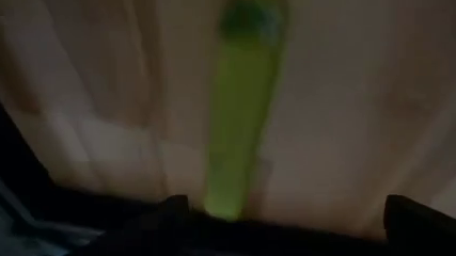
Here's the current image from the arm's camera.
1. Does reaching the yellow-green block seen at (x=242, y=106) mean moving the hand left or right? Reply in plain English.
Relative to the gripper, the yellow-green block seen at (x=242, y=106) is on the left.
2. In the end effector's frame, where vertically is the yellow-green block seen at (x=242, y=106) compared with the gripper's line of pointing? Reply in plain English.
The TCP, moving up or down in the tool frame to center on the yellow-green block seen at (x=242, y=106), needs to go 1.4 in up.
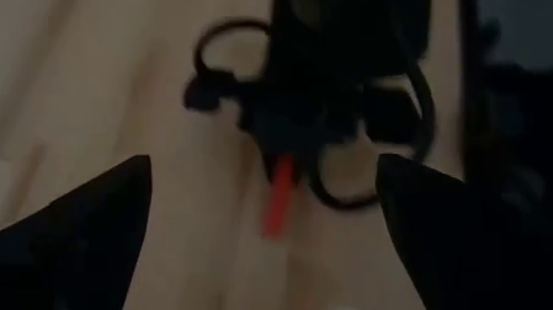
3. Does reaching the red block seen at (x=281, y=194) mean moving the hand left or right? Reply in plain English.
Relative to the gripper, the red block seen at (x=281, y=194) is on the right.
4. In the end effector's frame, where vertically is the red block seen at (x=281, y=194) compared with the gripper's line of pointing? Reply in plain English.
The TCP, moving up or down in the tool frame to center on the red block seen at (x=281, y=194), needs to go 5.6 in down.
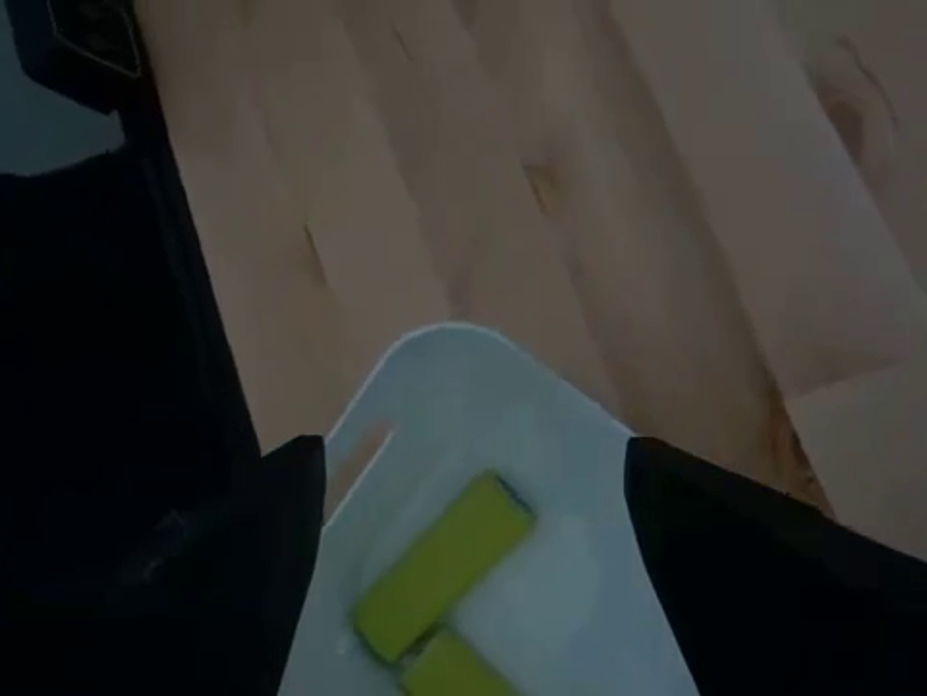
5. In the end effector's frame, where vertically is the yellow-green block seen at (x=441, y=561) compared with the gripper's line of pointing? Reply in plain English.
The TCP, moving up or down in the tool frame to center on the yellow-green block seen at (x=441, y=561), needs to go 3.8 in down.
